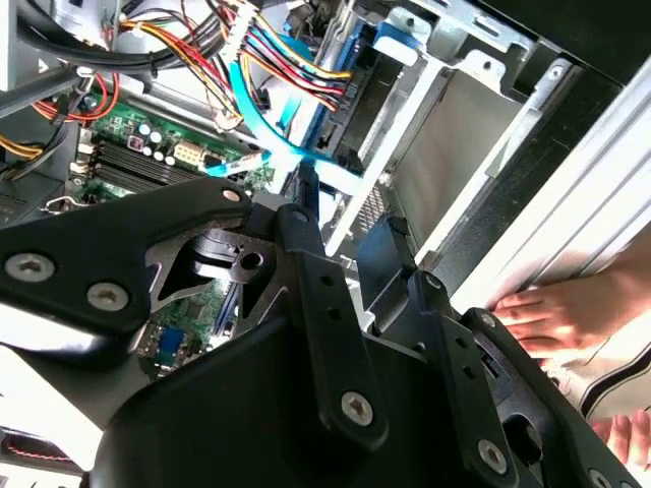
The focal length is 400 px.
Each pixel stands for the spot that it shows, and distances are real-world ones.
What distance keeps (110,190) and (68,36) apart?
0.156m

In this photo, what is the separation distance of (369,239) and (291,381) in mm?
89

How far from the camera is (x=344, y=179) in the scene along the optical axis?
0.531ft

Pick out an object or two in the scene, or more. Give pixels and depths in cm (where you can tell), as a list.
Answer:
- blue-edged disk (349, 55): 16.5 cm
- light blue cable (255, 133)

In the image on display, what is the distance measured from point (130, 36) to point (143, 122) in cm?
6.1

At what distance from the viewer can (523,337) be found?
0.412 metres

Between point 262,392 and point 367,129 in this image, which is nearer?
point 262,392

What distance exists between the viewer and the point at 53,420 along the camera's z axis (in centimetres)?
6.1

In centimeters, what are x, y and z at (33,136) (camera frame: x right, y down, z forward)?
(-23.9, -8.6, 32.7)

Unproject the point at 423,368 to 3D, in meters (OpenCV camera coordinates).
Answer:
(0.022, 0.028, 0.089)

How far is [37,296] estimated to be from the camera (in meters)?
0.059

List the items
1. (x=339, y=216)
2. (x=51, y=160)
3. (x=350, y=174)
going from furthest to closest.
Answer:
(x=51, y=160) → (x=339, y=216) → (x=350, y=174)

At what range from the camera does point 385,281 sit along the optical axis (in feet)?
0.425

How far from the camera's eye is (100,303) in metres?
0.064

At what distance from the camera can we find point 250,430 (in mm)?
60

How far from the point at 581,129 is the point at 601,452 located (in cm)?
12.4

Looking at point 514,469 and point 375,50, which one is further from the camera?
point 375,50

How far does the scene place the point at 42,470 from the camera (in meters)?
0.310
